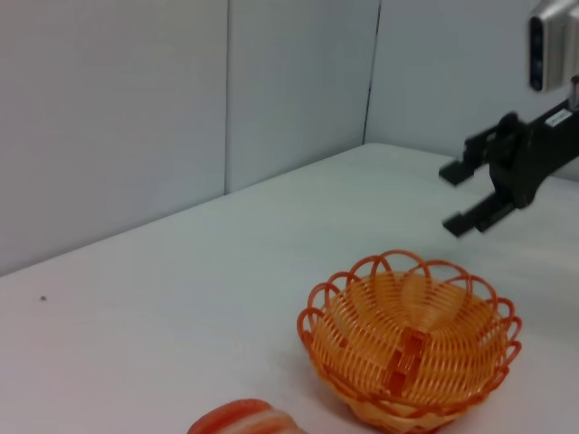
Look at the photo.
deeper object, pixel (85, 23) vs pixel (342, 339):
Pixel (85, 23).
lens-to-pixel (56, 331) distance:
39 cm.
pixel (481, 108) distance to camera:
86 cm.
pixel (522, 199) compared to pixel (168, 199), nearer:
Pixel (522, 199).
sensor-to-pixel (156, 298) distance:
44 cm.
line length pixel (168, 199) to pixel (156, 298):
18 cm.
